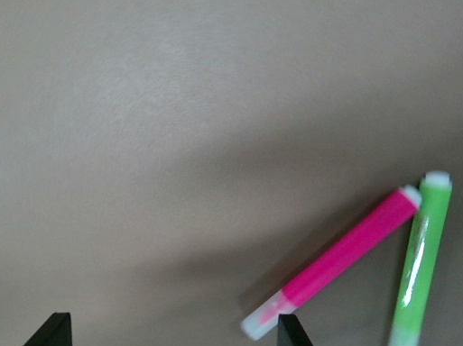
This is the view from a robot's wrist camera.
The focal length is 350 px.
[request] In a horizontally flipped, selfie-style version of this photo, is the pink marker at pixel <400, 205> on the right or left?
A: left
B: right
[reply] A
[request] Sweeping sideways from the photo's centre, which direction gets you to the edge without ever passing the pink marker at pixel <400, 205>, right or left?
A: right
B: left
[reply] B
